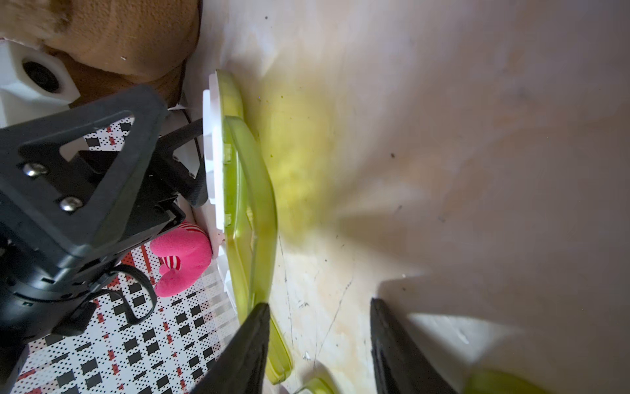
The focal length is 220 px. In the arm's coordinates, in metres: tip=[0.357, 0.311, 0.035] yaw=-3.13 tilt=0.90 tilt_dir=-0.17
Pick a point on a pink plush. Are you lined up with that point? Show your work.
Pink plush: at (182, 248)
Going straight down, the gripper lands at: (354, 294)
Gap right in the picture ≈ -0.287 m
Gap up in the picture ≈ -0.097 m, after correcting for the viewing angle (in raw pixels, the point is above the landing spot)
Picture right, in the arm's axes = (cos(yaw), sin(yaw)) = (cos(-3.13), sin(-3.13)) = (-1.000, -0.012)
Picture up, in the arm's axes = (-sin(yaw), cos(yaw)) = (0.012, -1.000)
Move = gap right × picture right + gap up × picture up = -0.287 × (-1.000, -0.012) + (-0.097) × (0.012, -1.000) = (0.286, 0.100) m
New position = tip + move = (0.357, 0.311) + (0.286, 0.100) = (0.643, 0.411) m
Distance to move = √(0.286² + 0.100²) = 0.303 m
Lined up (within 0.02 m)? 0.303 ≥ 0.02, so no
